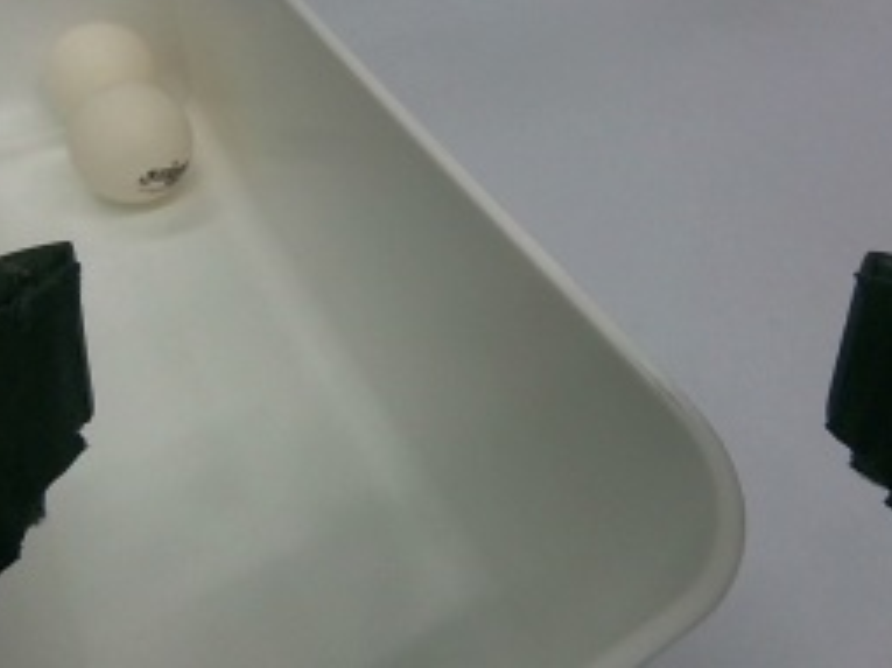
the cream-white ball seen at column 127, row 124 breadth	4.1cm
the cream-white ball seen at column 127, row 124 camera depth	25.1cm
